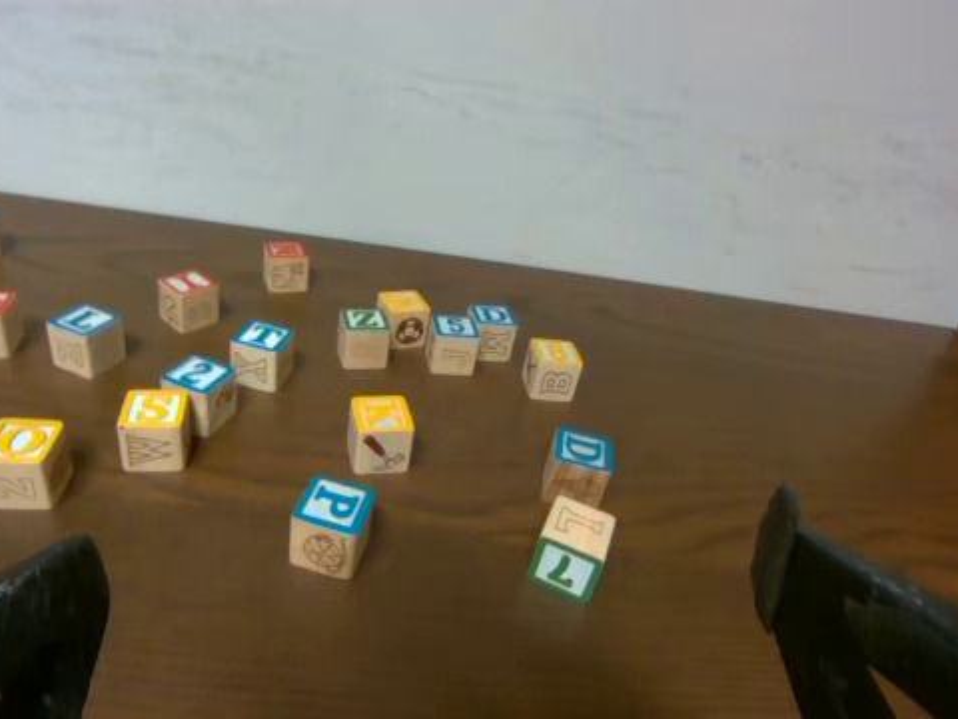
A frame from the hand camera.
Imagine showing someone this image flipped left-to-right; which object would they see farther right, the yellow block seen at (156, 408) or the cube seen at (334, 510)? the yellow block
To tow the cube seen at (334, 510) farther from the yellow block seen at (156, 408), which way should the robot drag it, left or right? right
